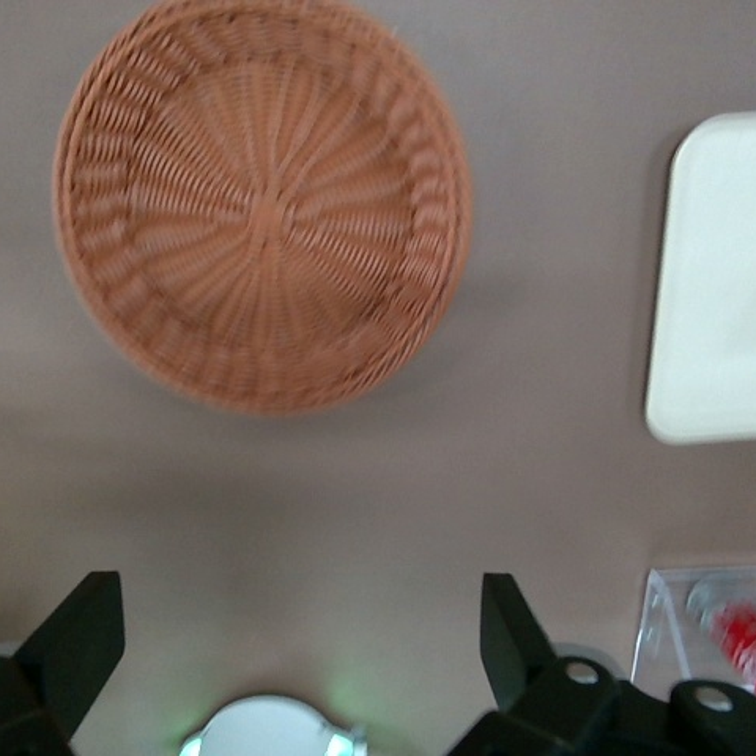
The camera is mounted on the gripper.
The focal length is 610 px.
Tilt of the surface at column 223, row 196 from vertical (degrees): 88 degrees
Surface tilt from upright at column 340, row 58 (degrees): 29 degrees
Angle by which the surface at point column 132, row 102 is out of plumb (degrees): 33 degrees
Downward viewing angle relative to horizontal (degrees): 70 degrees
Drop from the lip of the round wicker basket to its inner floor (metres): 0.046 m
